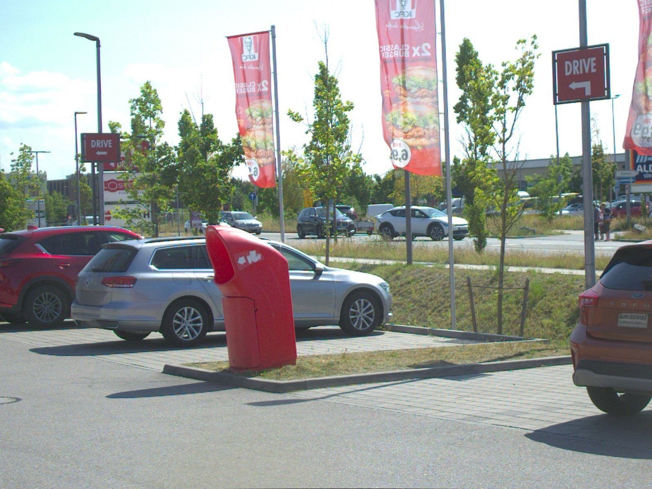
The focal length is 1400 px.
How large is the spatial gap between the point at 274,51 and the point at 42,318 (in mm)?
14996

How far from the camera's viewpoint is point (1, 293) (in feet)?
73.8

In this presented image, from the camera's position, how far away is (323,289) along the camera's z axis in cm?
1953

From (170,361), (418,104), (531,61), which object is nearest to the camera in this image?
(170,361)

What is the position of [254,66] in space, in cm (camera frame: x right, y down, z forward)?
(-185, -458, 3609)

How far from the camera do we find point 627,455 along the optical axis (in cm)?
945

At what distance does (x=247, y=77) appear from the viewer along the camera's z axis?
119 ft

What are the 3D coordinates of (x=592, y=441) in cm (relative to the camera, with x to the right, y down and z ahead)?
(193, 142, 1009)

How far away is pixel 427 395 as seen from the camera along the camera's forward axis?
1296cm

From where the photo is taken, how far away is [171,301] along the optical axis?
59.8 feet

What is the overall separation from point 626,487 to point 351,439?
8.82ft

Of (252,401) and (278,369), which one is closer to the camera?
(252,401)

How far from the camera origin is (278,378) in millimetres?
13864

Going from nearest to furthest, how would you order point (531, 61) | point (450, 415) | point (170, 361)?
point (450, 415), point (170, 361), point (531, 61)

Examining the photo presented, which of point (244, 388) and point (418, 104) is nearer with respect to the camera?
point (244, 388)

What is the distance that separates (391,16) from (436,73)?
5.16ft

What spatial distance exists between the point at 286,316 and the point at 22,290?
30.4ft

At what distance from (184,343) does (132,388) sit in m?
4.45

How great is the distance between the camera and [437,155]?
95.2ft

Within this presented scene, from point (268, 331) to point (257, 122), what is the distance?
2246cm

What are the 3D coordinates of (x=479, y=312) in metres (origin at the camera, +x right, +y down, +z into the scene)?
(3.40, 1.49, 30.92)

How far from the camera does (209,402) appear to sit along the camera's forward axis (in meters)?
12.6

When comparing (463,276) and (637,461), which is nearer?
(637,461)
